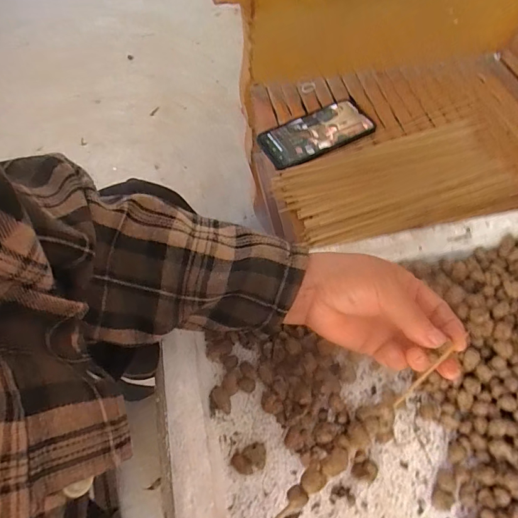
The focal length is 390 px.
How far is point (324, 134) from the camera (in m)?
0.554
